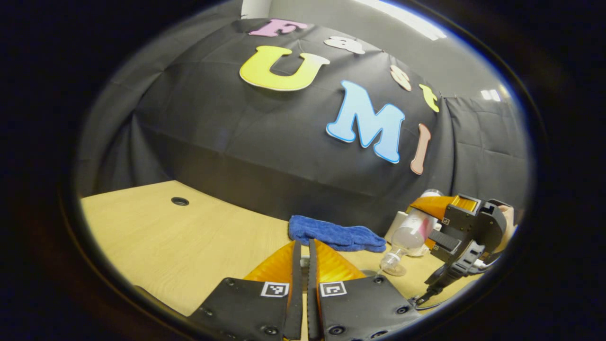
Does the camera see the point at [229, 128] at a greater distance than the point at [402, 152]?
=> no
What's the camera depth reading for the point at [223, 125]? Measure in mm.
=> 454 millimetres
Say the depth of the point at [315, 110]. Measure in mm.
=> 520 millimetres
What depth does the camera see the point at [363, 157] at? Measure in mm.
=> 565 millimetres
How far from the camera would you say the point at [260, 185] is? Measure in mm.
=> 506 millimetres
